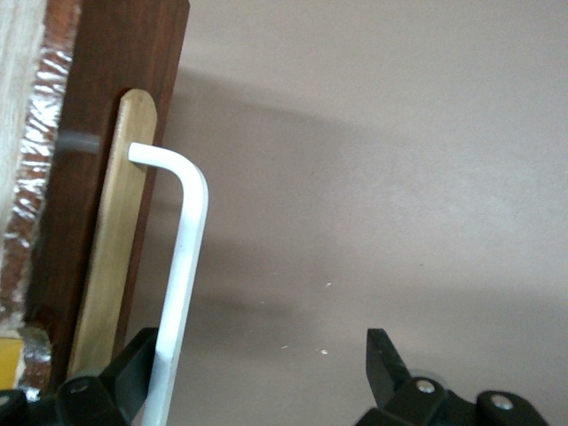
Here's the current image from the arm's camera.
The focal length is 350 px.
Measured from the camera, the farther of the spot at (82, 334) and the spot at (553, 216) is the spot at (553, 216).
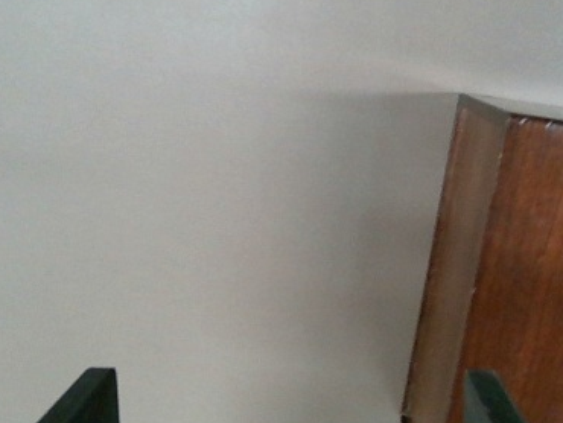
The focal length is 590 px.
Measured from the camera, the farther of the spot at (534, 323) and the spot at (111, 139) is the spot at (111, 139).
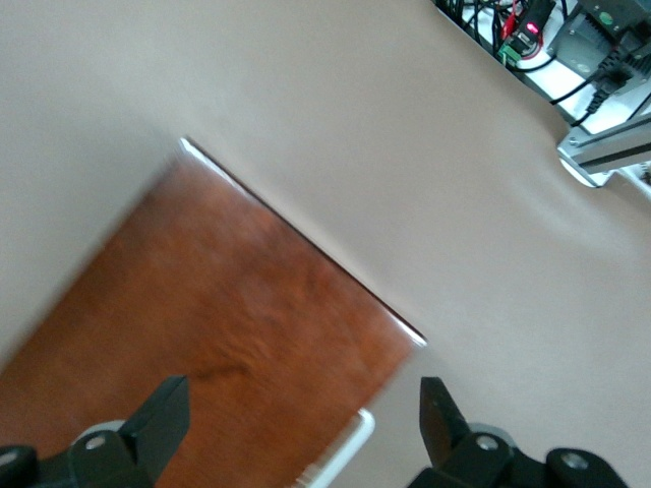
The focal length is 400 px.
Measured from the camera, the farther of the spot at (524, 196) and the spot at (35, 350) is the spot at (524, 196).
